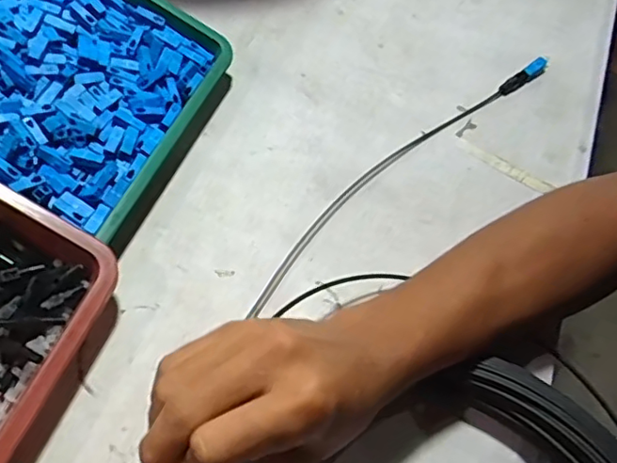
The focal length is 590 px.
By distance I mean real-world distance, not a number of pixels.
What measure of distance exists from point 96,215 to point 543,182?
33.7 cm

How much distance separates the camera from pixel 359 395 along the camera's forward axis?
10.62 inches

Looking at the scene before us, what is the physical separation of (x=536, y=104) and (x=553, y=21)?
118 mm

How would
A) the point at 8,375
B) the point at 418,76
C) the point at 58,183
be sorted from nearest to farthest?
the point at 8,375, the point at 58,183, the point at 418,76

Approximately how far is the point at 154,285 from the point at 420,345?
19.8 centimetres

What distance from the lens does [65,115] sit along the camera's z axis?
1.448 feet

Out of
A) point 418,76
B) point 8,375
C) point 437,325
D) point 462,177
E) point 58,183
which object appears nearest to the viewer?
point 437,325

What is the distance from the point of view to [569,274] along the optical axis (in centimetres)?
34.4

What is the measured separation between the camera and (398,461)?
1.130 feet

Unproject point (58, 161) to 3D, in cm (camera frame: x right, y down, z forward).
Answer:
(-18.2, -5.1, 42.0)

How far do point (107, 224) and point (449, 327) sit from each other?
238mm

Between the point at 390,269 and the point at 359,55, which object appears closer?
the point at 390,269

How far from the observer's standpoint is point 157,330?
391 millimetres

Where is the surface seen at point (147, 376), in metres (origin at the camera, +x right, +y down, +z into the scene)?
(-0.104, 0.094, 0.374)

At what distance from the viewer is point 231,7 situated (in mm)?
586

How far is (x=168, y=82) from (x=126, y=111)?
1.84 inches

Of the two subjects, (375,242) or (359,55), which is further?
(359,55)

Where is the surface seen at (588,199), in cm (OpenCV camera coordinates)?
(17.4, -2.0, 37.5)

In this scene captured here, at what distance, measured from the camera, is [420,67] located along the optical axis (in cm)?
53.4

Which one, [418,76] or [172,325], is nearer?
[172,325]

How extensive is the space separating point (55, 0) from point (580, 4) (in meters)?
0.49

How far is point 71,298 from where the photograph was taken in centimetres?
37.9

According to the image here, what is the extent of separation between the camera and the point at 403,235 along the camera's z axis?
440 mm
